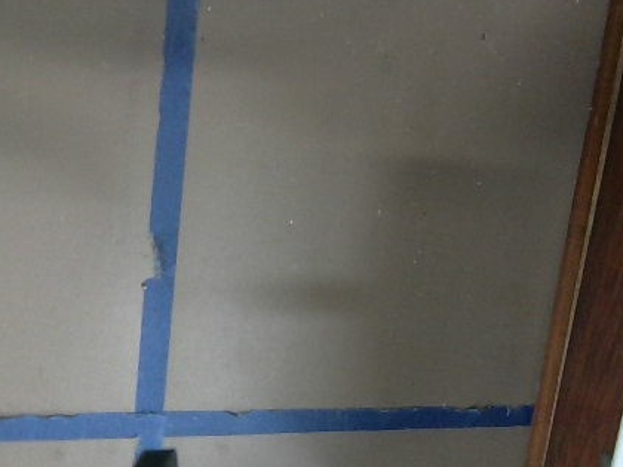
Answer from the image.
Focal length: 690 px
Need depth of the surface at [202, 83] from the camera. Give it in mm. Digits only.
229
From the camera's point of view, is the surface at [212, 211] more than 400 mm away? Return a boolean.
false
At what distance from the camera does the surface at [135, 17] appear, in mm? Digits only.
218
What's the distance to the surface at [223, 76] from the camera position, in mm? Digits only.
230
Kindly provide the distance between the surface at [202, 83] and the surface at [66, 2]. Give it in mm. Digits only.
48
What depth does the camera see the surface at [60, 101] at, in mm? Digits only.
218
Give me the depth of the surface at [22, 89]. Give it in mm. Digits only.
215
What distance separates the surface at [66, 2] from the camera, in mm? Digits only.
212
